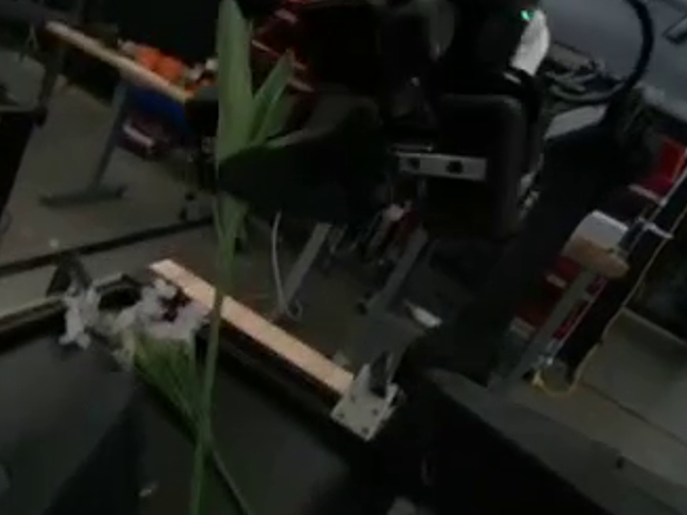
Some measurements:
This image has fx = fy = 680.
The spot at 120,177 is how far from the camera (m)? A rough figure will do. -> about 3.92 metres
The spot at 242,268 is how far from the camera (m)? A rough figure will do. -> about 3.49 metres
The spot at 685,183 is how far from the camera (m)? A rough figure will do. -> about 4.48 metres
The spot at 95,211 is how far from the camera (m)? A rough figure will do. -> about 3.28 metres
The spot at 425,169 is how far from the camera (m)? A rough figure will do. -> about 0.33 metres
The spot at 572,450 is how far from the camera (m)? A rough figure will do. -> about 0.08 metres
